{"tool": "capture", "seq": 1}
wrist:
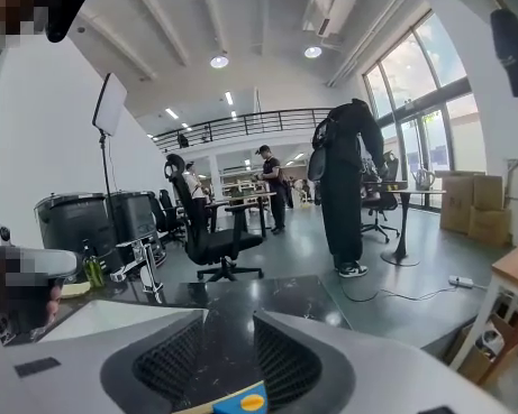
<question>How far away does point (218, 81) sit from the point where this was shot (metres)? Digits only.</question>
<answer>5.68</answer>
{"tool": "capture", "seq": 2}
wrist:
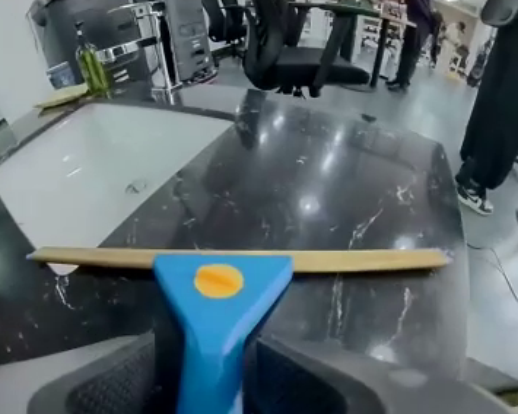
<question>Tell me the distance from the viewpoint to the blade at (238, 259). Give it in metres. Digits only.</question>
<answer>0.13</answer>
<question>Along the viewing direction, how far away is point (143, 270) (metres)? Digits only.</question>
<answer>0.14</answer>
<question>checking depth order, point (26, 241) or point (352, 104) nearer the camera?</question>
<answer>point (26, 241)</answer>
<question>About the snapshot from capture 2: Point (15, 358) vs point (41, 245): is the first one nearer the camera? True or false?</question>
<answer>true</answer>
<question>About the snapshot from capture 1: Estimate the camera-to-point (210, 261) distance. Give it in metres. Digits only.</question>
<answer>1.12</answer>
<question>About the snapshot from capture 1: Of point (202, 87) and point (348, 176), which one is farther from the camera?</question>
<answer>point (202, 87)</answer>
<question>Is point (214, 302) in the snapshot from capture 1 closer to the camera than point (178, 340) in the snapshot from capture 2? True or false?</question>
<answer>false</answer>
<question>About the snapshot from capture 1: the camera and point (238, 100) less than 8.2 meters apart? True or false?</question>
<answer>true</answer>
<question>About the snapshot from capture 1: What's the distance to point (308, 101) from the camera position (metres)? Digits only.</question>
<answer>5.91</answer>
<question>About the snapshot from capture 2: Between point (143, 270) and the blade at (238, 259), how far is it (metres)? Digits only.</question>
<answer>0.07</answer>
